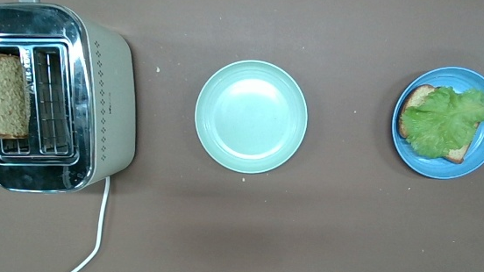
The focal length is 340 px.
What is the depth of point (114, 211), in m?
0.652
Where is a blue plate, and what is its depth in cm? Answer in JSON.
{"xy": [462, 79], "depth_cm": 59.9}
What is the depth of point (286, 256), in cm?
66.2
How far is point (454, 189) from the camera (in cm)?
63.8
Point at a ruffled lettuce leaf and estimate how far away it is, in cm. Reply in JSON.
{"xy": [440, 125], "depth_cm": 58.7}
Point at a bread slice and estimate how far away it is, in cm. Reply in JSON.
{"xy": [0, 112], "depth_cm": 42.9}
